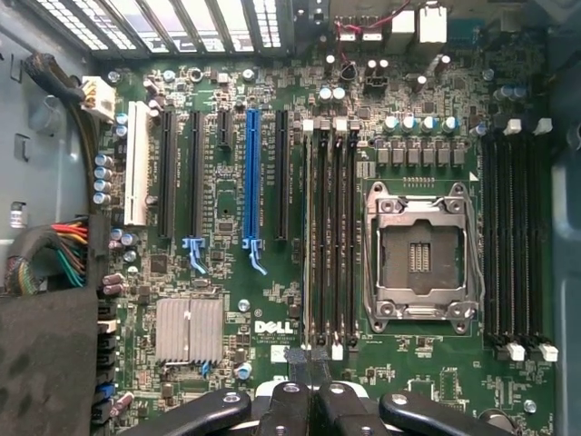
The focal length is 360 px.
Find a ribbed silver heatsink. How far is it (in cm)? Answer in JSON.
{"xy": [190, 330], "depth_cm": 24.5}
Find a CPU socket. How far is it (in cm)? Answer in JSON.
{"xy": [419, 255], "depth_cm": 24.7}
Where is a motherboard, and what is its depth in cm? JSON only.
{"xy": [226, 209], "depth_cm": 25.7}
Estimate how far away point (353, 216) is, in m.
0.250
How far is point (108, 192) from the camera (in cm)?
25.9
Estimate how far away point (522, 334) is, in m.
0.238
